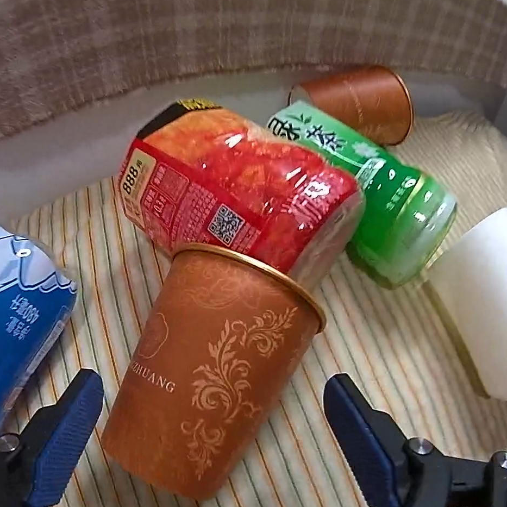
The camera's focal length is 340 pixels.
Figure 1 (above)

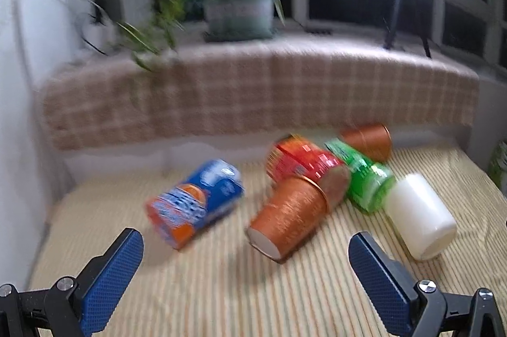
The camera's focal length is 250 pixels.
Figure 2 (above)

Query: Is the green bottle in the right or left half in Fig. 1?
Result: right
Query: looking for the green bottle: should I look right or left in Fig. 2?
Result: right
